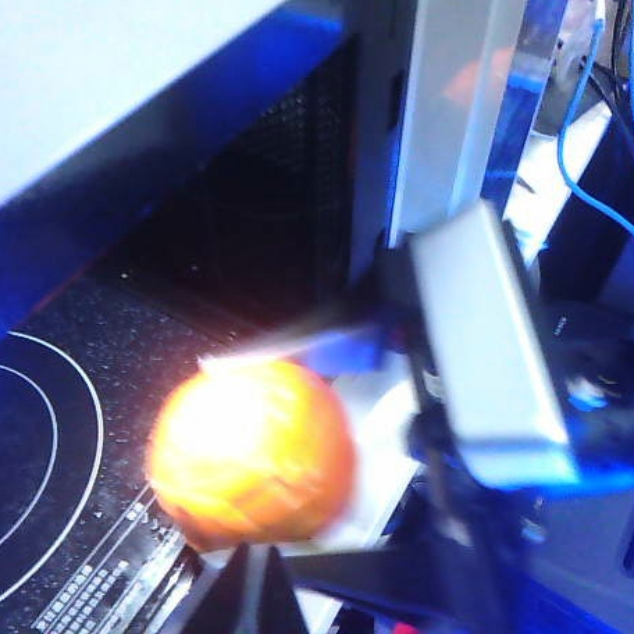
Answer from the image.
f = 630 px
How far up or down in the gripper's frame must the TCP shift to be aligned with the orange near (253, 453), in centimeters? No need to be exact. 6 cm down
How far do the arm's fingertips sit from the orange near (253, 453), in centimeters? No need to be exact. 11 cm
